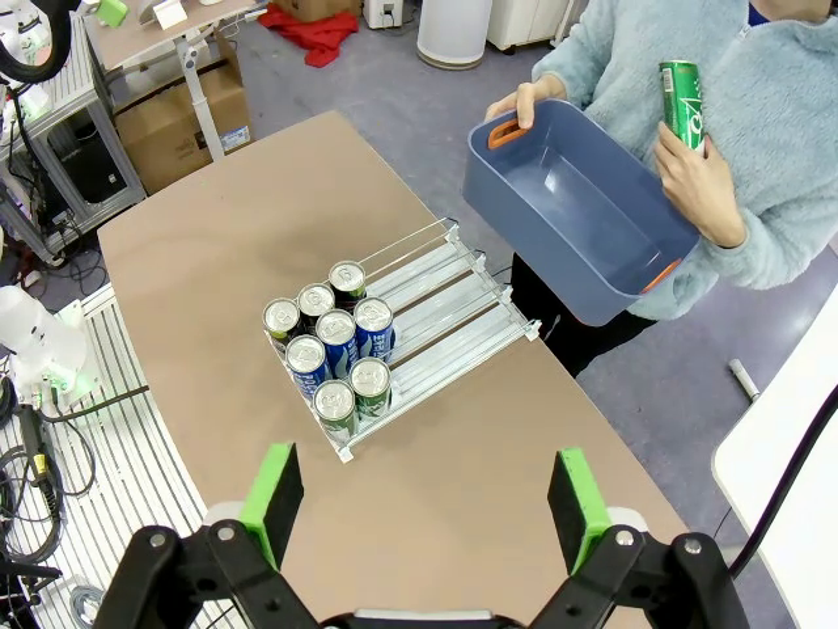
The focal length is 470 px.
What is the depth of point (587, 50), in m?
0.658
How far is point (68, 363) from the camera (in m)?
0.769
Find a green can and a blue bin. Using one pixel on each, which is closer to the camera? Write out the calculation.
Green can: pixel (371, 372), depth ≈ 58.4 cm
Blue bin: pixel (585, 215), depth ≈ 65.6 cm
Comparison: 58.4 < 65.6
Closer to the camera: green can
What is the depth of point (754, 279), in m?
0.530
